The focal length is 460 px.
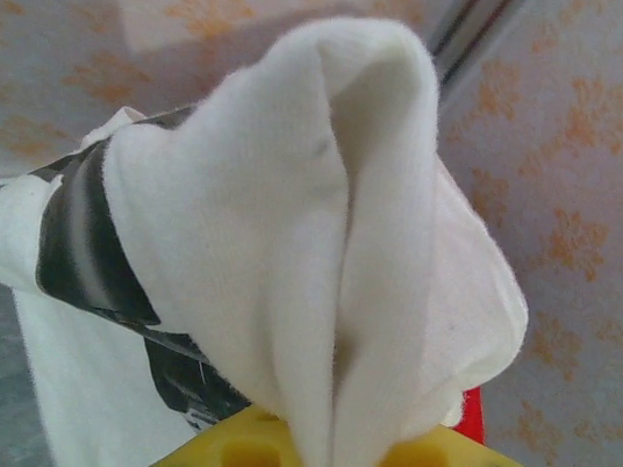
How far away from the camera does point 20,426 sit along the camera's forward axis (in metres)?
0.329

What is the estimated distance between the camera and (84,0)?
0.286 metres

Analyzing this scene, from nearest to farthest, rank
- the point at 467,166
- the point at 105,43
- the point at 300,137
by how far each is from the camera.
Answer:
the point at 300,137, the point at 105,43, the point at 467,166

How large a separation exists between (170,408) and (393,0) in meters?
0.334

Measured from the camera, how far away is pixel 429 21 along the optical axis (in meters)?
0.385

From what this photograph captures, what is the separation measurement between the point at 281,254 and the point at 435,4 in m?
0.371

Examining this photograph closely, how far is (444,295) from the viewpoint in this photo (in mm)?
66

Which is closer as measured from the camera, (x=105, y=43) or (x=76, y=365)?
(x=76, y=365)

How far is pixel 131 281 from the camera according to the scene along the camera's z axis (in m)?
0.080

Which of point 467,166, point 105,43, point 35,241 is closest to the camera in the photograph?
point 35,241

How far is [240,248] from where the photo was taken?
2.69 inches

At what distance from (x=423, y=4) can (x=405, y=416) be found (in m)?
0.375

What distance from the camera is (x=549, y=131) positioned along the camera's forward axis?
1.099 feet

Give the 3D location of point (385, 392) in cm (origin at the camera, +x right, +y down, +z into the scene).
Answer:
(1.0, 2.2, 6.2)

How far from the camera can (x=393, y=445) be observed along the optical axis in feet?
0.225

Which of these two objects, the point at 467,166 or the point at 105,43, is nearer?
the point at 105,43

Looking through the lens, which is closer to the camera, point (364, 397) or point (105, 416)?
point (364, 397)

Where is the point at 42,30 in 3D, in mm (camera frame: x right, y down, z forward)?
(-169, -128, 296)

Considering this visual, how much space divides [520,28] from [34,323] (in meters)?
0.371

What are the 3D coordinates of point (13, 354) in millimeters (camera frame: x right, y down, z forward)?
(-223, 91, 346)

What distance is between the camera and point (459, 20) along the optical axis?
1.199 feet

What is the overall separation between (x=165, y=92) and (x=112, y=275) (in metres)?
0.331
